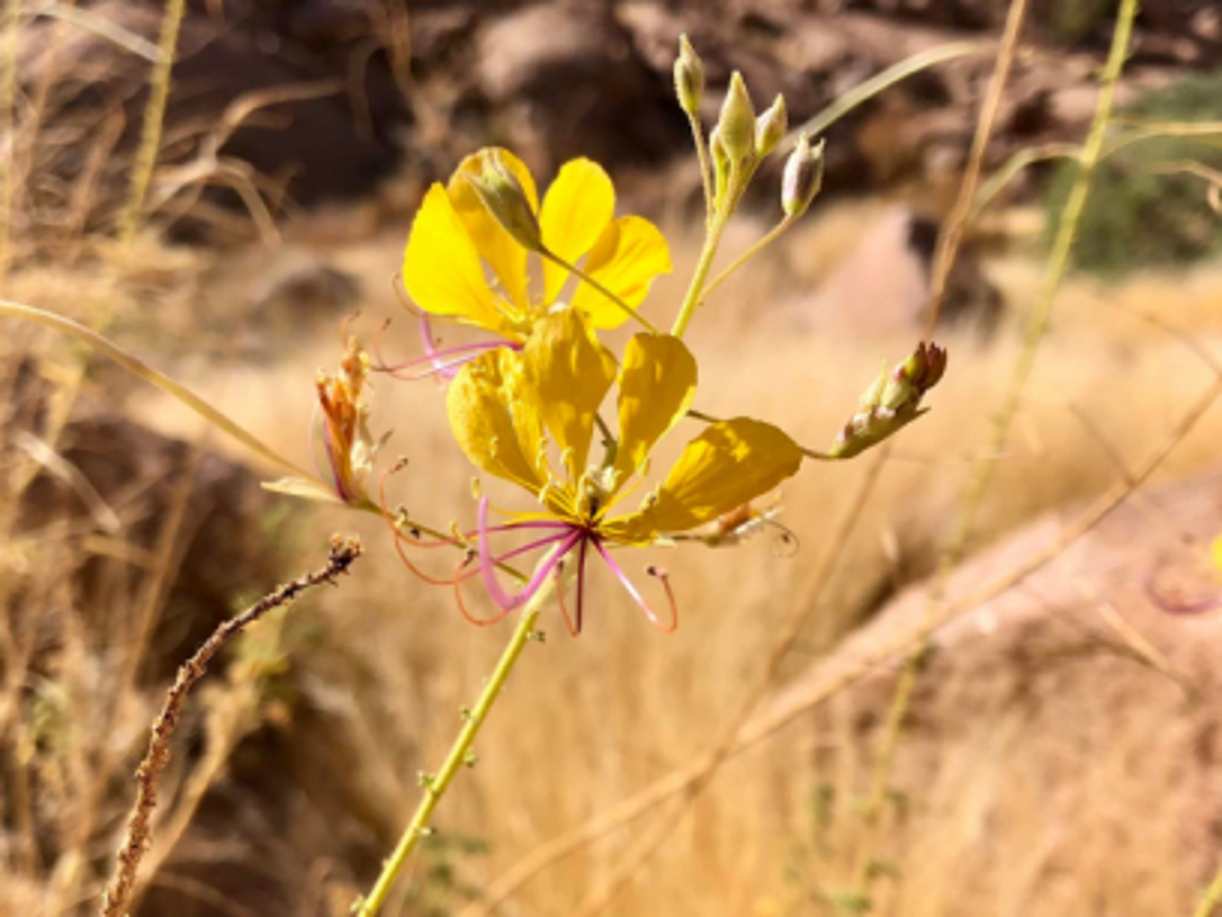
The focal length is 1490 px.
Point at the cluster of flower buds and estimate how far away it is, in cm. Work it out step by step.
Location: (747, 139)
Opposite edges: (675, 61), (810, 202)
Size in the image = √((810 − 675)² + (202 − 61)²) = 195 px
Real size ≈ 1.8 cm
Distance from the camera = focal length × real size ÷ size in the image = 1490 × 1.8 ÷ 195 = 13.8 cm
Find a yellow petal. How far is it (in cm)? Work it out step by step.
Location: (714, 480)
Opposite edges: (609, 537), (789, 436)
Size in the image = √((789 − 609)² + (537 − 436)²) = 206 px
Real size ≈ 2.0 cm
Distance from the camera = focal length × real size ÷ size in the image = 1490 × 2.0 ÷ 206 = 14.5 cm
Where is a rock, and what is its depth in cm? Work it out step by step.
Location: (573, 85)
Opposite edges: (483, 31), (672, 145)
Size in the image = √((672 − 483)² + (145 − 31)²) = 221 px
Real size ≈ 53.2 cm
Distance from the camera = focal length × real size ÷ size in the image = 1490 × 53.2 ÷ 221 = 358.7 cm
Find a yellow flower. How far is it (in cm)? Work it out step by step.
Location: (603, 483)
Opposite edges: (456, 436), (798, 468)
Size in the image = √((798 − 456)² + (468 − 436)²) = 343 px
Real size ≈ 3.3 cm
Distance from the camera = focal length × real size ÷ size in the image = 1490 × 3.3 ÷ 343 = 14.3 cm
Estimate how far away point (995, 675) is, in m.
0.59
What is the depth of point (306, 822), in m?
0.65
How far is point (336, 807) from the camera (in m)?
0.67
